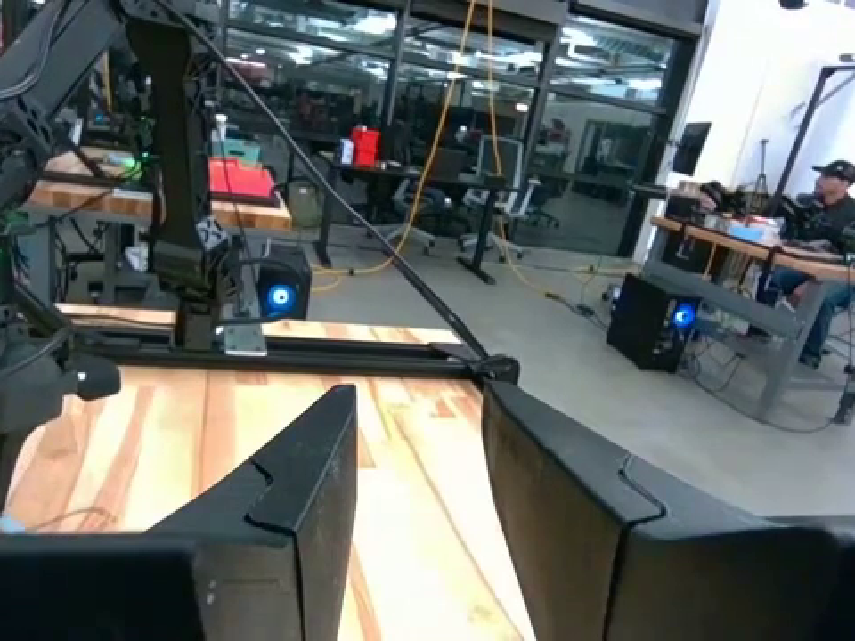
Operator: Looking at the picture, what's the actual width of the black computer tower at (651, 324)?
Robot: roughly 0.444 metres
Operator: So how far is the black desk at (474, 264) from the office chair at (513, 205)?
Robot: roughly 0.719 metres
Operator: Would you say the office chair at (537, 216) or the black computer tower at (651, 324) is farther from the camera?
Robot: the office chair
